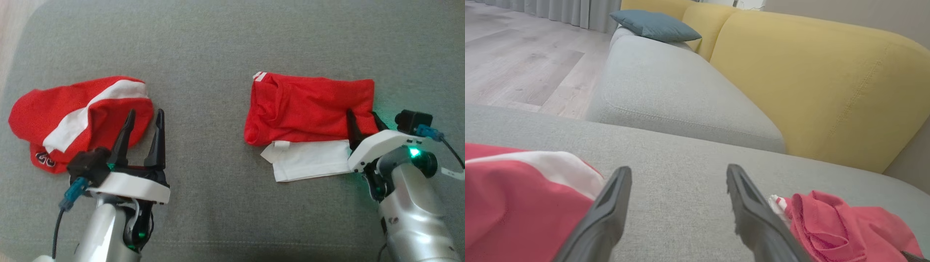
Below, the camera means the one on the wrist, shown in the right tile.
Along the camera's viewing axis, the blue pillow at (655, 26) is 157.1 cm out.
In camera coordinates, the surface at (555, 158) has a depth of 14.2 cm.
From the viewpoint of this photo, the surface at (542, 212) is 12.6 cm away.
